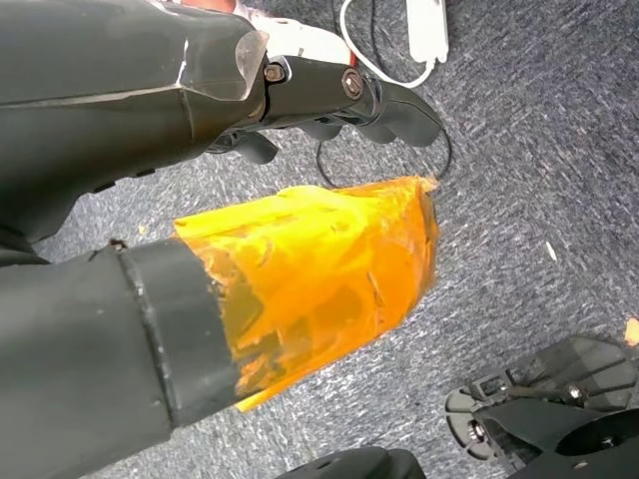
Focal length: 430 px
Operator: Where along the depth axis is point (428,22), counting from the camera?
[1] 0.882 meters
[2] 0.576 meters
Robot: 2
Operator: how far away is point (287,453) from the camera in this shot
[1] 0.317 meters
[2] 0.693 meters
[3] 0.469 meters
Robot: 2
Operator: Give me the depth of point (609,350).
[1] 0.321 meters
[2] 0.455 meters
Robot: 2
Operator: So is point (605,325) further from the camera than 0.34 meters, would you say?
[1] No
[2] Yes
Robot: 2
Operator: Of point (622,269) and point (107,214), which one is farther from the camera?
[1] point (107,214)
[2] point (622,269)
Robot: 1
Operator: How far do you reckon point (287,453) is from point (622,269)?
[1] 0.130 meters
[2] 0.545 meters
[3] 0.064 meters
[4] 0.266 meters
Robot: 2
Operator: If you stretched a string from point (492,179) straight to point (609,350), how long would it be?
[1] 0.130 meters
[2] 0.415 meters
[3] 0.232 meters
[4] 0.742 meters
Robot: 3
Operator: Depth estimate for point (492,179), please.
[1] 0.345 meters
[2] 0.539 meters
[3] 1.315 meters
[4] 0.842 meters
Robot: 2
